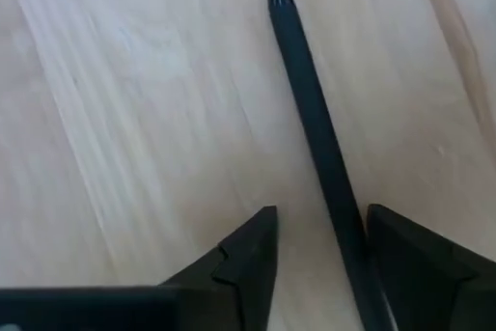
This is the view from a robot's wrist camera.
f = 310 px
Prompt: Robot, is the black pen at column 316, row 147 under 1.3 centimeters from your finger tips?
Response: no

